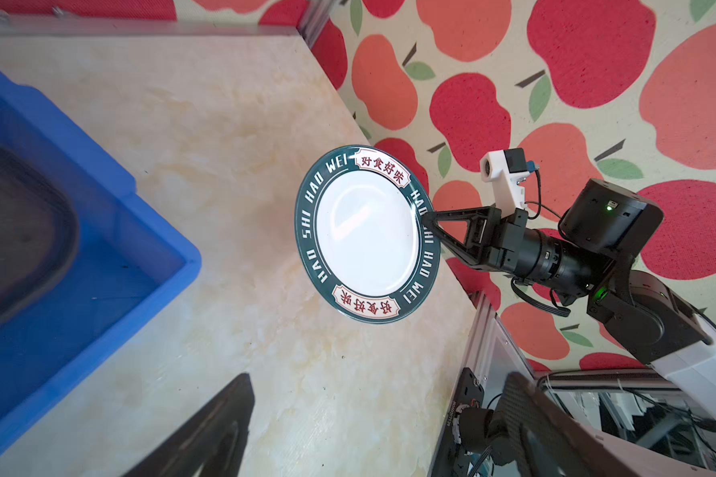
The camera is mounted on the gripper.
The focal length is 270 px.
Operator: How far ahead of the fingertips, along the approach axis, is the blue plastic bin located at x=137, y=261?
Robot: Roughly 163 mm ahead of the tips.
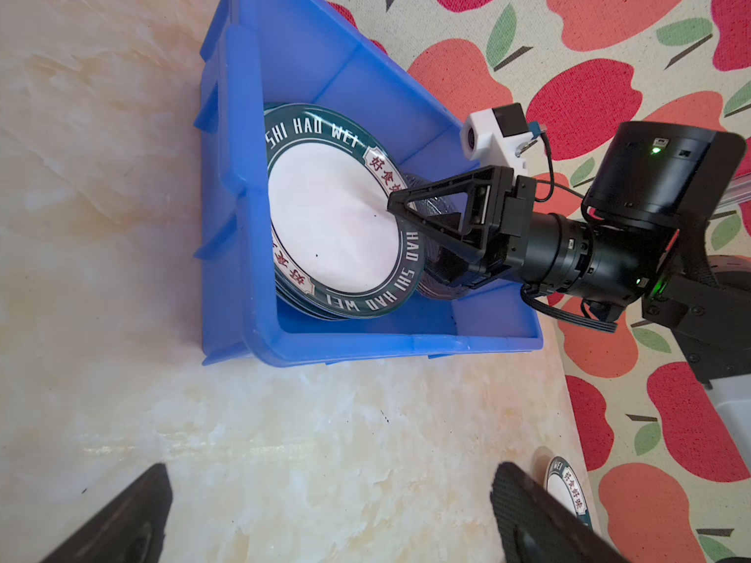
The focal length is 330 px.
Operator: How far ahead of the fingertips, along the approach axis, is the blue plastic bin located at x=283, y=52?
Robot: Roughly 251 mm ahead of the tips.
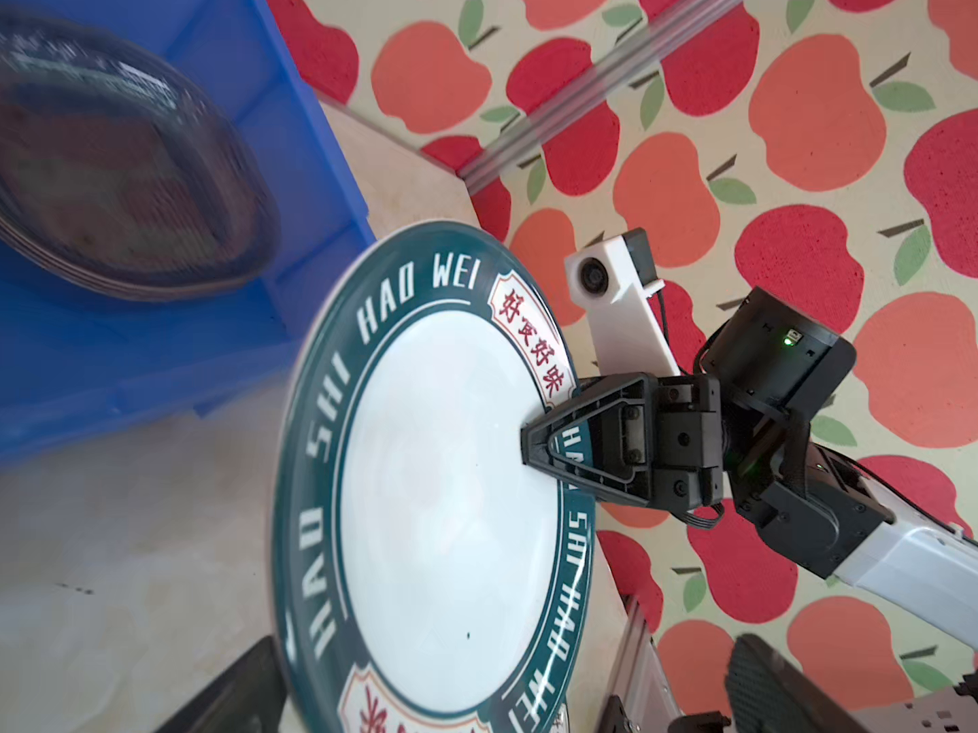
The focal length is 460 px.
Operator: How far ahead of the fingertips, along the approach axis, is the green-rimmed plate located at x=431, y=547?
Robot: Roughly 55 mm ahead of the tips.
